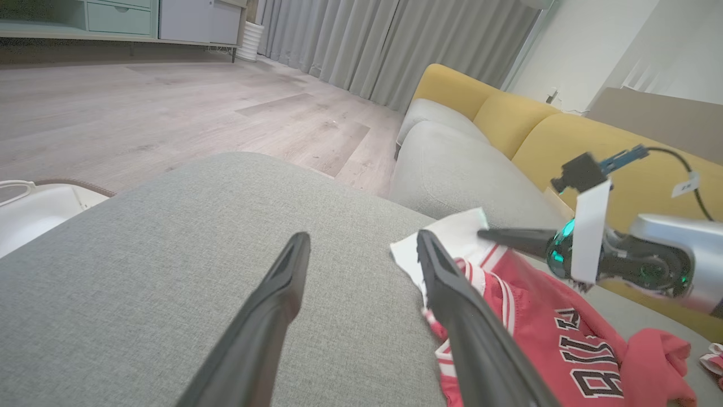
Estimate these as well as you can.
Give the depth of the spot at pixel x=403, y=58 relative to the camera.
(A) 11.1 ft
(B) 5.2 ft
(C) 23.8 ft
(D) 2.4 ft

A

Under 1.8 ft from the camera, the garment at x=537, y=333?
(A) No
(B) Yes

B

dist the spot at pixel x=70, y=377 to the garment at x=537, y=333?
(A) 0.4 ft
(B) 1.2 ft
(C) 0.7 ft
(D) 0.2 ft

B

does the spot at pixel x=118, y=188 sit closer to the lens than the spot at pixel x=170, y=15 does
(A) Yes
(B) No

A

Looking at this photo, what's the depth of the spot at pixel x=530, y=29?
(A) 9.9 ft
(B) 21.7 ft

A

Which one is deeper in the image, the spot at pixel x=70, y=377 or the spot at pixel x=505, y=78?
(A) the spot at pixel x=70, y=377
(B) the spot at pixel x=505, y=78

B

